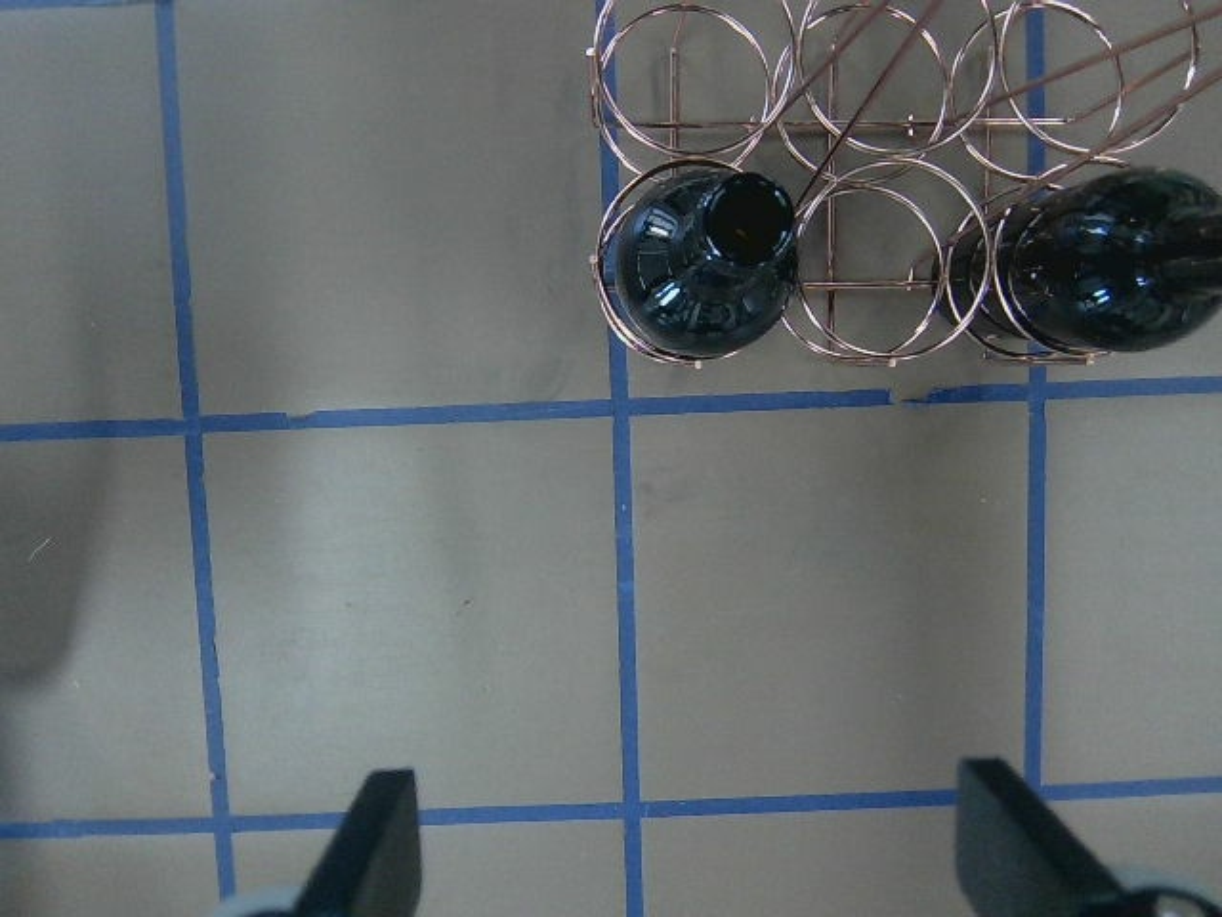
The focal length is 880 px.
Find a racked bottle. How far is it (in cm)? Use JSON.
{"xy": [707, 249], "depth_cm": 24.5}
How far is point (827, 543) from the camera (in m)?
0.509
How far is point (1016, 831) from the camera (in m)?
0.123
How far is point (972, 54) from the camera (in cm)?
48.3
